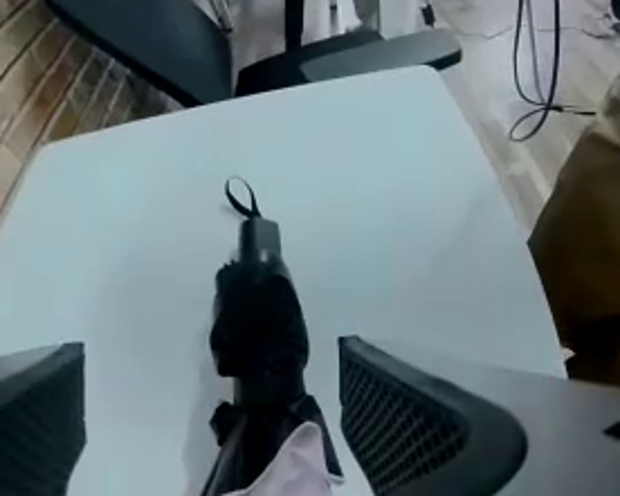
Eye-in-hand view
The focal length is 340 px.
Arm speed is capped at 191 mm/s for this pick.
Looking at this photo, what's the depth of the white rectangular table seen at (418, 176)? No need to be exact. 32 cm
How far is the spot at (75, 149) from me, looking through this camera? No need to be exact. 40 cm
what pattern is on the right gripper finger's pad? It has a crisscross grid or mesh pattern.
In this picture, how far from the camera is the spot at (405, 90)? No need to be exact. 37 cm
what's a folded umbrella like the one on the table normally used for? It's used to keep rain or sun off a person once opened.
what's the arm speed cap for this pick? 191 mm/s
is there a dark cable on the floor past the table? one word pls Yes
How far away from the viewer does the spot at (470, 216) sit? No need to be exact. 29 cm
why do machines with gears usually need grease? Grease cuts friction and wear between the gear teeth.
